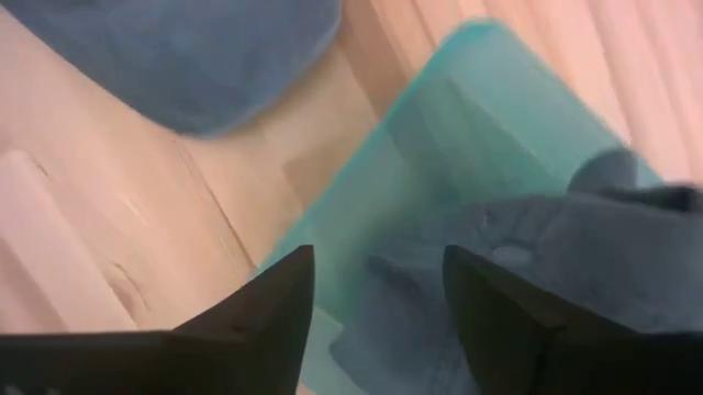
Q: How much lateral travel brings the tool tip in line with the teal bin at <441, 143>?
A: Best guess: 0.046 m to the right.
Q: The teal bin at <441, 143> — how far ahead of the fingertips along the approach axis?
A: 0.125 m along the approach axis.
Q: the depth at the grey hat at <560, 263>?
A: It's roughly 0.129 m from the lens.
Q: Could you tell me the side and height adjustment to line the gripper up with the grey hat at <560, 263>?
A: Approximately 0.066 m to the right and 0.012 m down.
